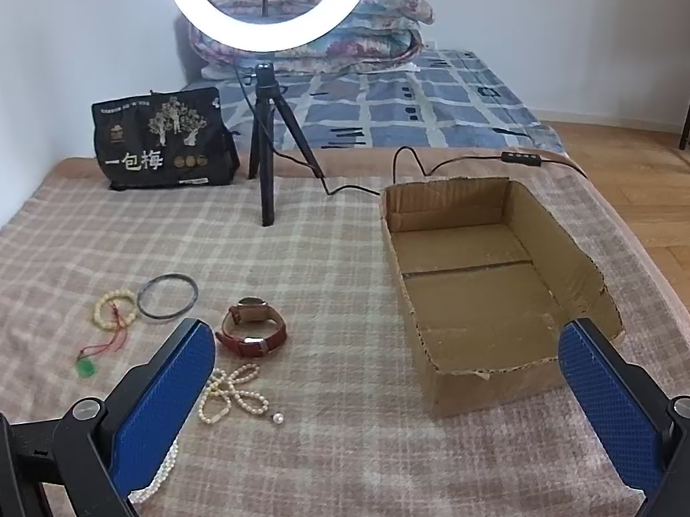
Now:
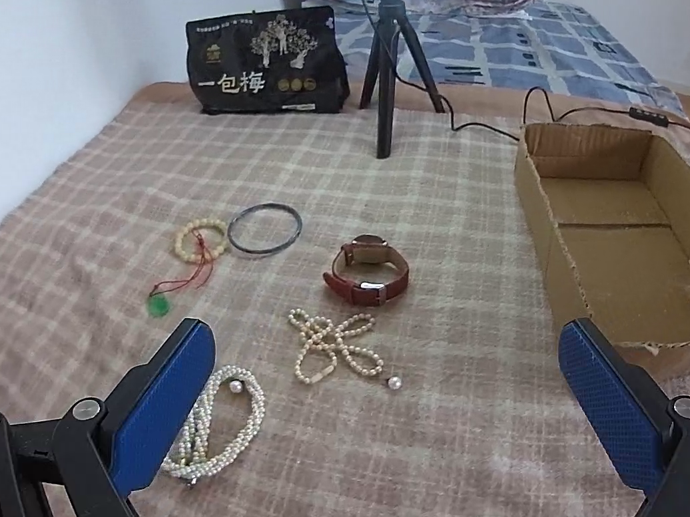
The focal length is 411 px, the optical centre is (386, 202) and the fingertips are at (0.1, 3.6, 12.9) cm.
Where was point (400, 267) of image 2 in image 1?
[278, 322]
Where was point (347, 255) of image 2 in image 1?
[235, 316]
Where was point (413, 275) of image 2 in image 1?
[290, 329]
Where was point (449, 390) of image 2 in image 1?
[324, 421]
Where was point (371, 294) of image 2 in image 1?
[254, 347]
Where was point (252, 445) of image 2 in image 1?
[171, 475]
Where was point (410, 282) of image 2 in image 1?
[288, 335]
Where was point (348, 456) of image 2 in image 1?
[246, 479]
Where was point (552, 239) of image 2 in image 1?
[401, 290]
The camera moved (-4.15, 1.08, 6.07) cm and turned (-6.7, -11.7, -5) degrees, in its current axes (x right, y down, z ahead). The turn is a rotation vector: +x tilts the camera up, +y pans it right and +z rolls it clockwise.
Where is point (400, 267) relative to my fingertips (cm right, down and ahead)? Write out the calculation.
Same point in image 1: (278, 322)
Lens distortion: too large to triangulate
Estimated depth ~ 31.7 cm
Right of the camera = (x - centre x) * depth / focal length = (400 - 386) * 31.7 / 411 = 1.1 cm
Down from the camera = (y - centre y) * depth / focal length = (267 - 202) * 31.7 / 411 = 5.0 cm
Offset = (right, down, depth) - fingertips = (1.1, 5.0, 31.7) - (0.1, 3.6, 12.9) = (1.0, 1.4, 18.8) cm
Is that point where the fingertips would close? no
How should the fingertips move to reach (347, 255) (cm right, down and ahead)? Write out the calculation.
Same point in image 1: (235, 316)
Lens distortion: too large to triangulate
Estimated depth ~ 32.5 cm
Right of the camera = (x - centre x) * depth / focal length = (347 - 386) * 32.5 / 411 = -3.1 cm
Down from the camera = (y - centre y) * depth / focal length = (255 - 202) * 32.5 / 411 = 4.2 cm
Offset = (right, down, depth) - fingertips = (-3.1, 4.2, 32.5) - (0.1, 3.6, 12.9) = (-3.2, 0.6, 19.6) cm
Is that point where the fingertips would close? no
